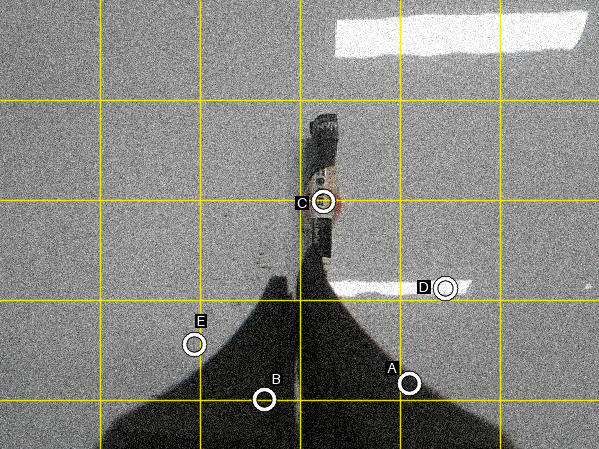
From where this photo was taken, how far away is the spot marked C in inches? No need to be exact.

~13 in.

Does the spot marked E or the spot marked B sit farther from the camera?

The spot marked E.

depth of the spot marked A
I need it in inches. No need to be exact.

~3 in.

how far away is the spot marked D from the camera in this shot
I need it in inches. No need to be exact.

~13 in.

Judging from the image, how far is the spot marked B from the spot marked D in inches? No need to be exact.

~12 in.

